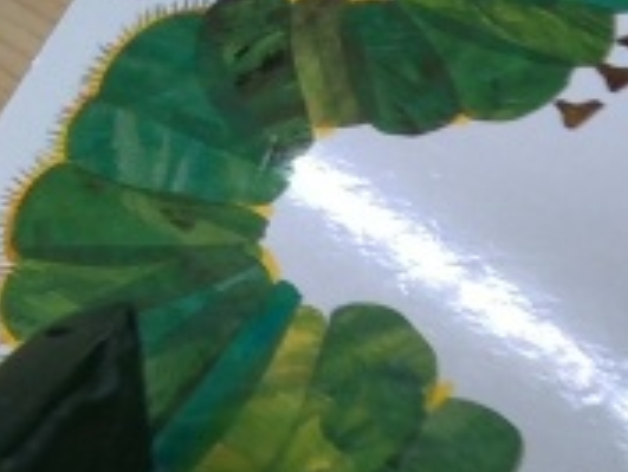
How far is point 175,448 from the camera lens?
0.10m

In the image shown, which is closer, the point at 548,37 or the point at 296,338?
the point at 296,338

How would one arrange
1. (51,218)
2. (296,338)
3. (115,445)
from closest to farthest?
(115,445) < (296,338) < (51,218)

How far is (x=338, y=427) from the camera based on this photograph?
0.301 feet

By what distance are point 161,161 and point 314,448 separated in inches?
2.28

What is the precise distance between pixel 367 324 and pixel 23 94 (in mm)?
90

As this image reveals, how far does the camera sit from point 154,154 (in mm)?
130

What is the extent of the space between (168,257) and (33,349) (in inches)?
1.43

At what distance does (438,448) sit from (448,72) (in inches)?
2.60

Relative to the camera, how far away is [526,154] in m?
0.11

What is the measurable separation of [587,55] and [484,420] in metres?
0.07

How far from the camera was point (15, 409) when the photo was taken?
0.07m

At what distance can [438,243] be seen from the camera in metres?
0.10

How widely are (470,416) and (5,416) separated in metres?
0.05

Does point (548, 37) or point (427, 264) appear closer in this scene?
point (427, 264)

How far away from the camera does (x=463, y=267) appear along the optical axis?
0.10 m

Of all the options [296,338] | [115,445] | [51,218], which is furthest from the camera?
[51,218]

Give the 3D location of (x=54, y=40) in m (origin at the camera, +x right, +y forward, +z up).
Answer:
(-0.052, 0.163, 0.039)

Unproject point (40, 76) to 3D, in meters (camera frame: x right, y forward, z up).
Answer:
(-0.052, 0.155, 0.030)

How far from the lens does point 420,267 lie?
102 mm

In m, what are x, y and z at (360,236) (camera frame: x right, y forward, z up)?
(0.007, 0.107, 0.000)

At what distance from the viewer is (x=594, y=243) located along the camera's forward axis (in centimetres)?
9.9

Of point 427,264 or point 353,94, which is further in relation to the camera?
point 353,94
